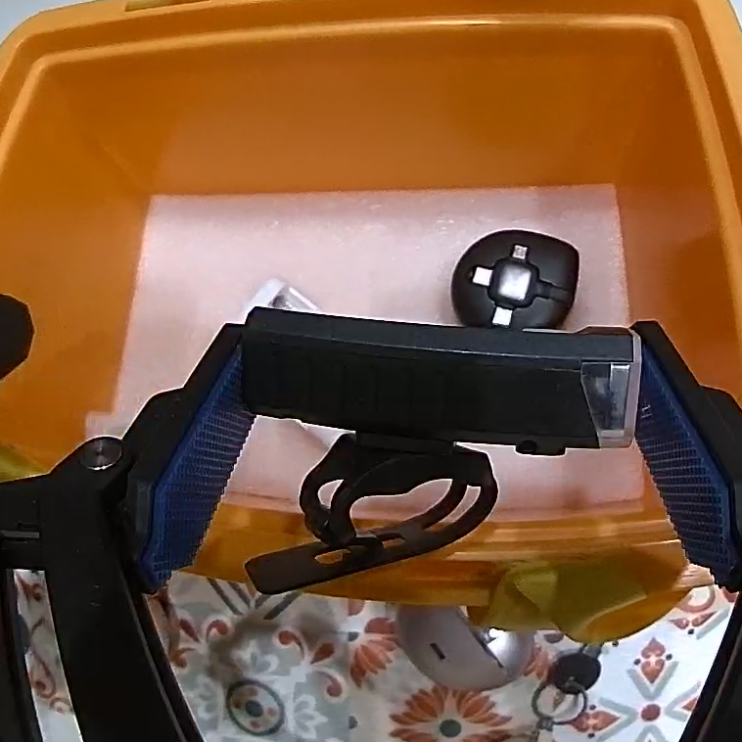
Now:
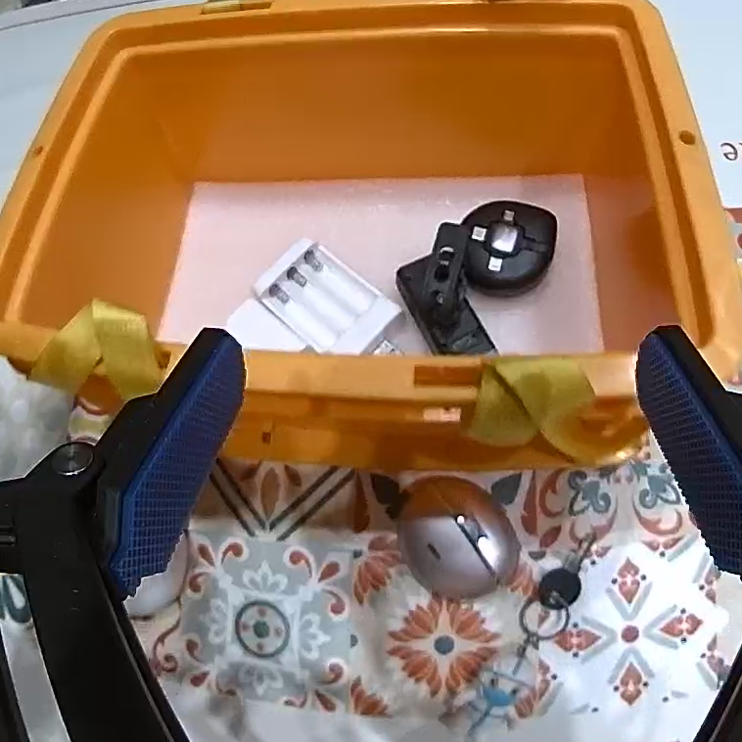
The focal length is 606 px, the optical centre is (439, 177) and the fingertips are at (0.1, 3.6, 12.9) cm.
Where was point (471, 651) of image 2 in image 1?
[480, 734]
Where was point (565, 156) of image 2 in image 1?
[593, 163]
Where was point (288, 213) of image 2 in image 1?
[261, 233]
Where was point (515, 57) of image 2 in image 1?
[534, 52]
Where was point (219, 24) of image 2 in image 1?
[151, 22]
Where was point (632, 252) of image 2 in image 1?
[676, 283]
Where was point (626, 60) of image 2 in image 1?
[686, 61]
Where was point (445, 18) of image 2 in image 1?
[445, 6]
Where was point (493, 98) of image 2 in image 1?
[506, 102]
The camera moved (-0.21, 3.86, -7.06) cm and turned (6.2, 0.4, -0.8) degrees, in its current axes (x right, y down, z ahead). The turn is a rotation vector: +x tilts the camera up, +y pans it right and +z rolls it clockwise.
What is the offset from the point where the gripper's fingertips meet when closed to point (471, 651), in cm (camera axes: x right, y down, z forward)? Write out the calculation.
Match in image 1: (480, 734)
Lens distortion: too large to triangulate
Depth by eye ≈ 22.6 cm
Right of the camera ≈ 1.6 cm
Down from the camera ≈ 22.9 cm
Offset = (right, down, depth) − fingertips = (1.6, 22.9, 22.6) − (0.1, 3.6, 12.9) = (1.5, 19.3, 9.7) cm
Between the fingers? no
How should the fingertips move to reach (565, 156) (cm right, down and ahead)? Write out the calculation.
Match in image 1: (593, 163)
Lens distortion: small
Corrected for the turn = (593, 163) rotated by (-6.2, -0.4, 0.8) degrees = (589, 231)
Disparity in y = 231 − 156 = 75 px
Pixels from centre = 231 − 177 = 54 px
Depth = (focal length × move down − pixels from centre × move ahead) / disparity = (606 × 3.86 − 54 × (-7.06)) / 75 = (2339.16 − (-381.24)) / 75 = 2720.4 / 75 = 36.3 cm
Right of the camera ≈ 7.7 cm
Down from the camera ≈ -1.3 cm
Offset = (right, down, depth) − fingertips = (7.7, -1.3, 36.3) − (0.1, 3.6, 12.9) = (7.6, -4.9, 23.4) cm
Between the fingers? no
